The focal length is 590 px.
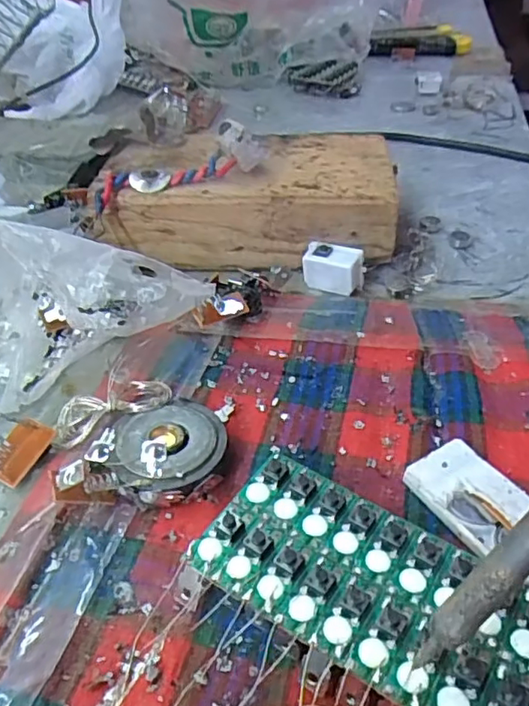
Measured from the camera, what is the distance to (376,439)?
0.667 ft

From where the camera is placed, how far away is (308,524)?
162 millimetres

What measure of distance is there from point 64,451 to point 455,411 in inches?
5.34

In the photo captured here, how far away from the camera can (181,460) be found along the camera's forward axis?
0.601ft

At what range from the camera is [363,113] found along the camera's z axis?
47.0 centimetres

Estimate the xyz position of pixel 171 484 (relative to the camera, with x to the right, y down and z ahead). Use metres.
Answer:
(-0.028, 0.039, 0.178)

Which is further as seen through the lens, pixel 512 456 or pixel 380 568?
pixel 512 456

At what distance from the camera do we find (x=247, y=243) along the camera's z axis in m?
0.282

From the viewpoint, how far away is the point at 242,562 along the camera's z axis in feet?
0.500

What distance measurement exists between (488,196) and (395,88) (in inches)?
8.61

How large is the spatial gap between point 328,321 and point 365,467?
3.11 inches

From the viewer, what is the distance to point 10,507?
0.188m

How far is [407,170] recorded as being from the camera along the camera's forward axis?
0.384 meters

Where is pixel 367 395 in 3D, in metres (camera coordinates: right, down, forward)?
(0.038, 0.016, 0.221)

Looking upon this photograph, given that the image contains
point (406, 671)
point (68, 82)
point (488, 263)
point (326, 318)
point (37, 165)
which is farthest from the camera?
point (68, 82)

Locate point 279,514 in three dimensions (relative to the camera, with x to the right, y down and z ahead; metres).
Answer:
(0.004, 0.045, 0.164)

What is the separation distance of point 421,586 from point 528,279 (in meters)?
0.189

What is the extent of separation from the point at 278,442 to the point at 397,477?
0.041 metres

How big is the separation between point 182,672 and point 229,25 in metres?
0.443

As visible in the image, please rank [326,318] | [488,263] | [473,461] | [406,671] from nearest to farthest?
[406,671] → [473,461] → [326,318] → [488,263]

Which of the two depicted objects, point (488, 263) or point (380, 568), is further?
point (488, 263)

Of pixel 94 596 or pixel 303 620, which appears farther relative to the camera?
pixel 94 596

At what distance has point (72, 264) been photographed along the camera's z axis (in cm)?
22.0
